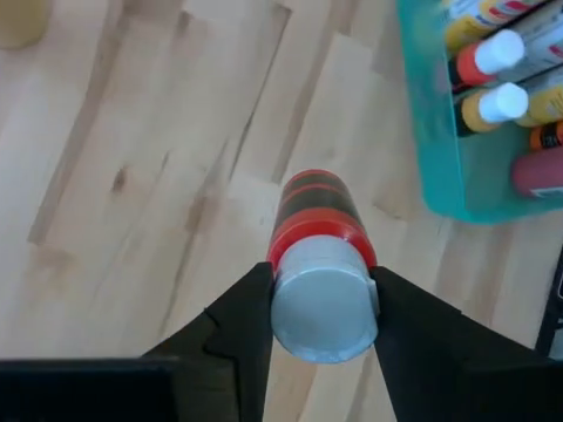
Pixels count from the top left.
(1) How far away from the viewer does the spot at (350, 295) sit?
Solution: 8.7 centimeters.
(2) How far is the spot at (69, 19) located from the spot at (294, 288)?
Solution: 32.5 centimeters.
(3) How distant is the spot at (36, 141) from the spot at (250, 305)?
Solution: 29.6 centimeters.
(4) Which is the far one, the spot at (250, 305) or the spot at (36, 141)?
Solution: The spot at (36, 141).
(5) Which one is deeper in the image, the spot at (442, 111) or the spot at (294, 288)?
Solution: The spot at (442, 111).
(6) does the camera sit more than 20 centimeters from the spot at (69, 19)
Solution: Yes.
(7) Say the depth of the spot at (116, 217).
Solution: 31.0 centimeters.
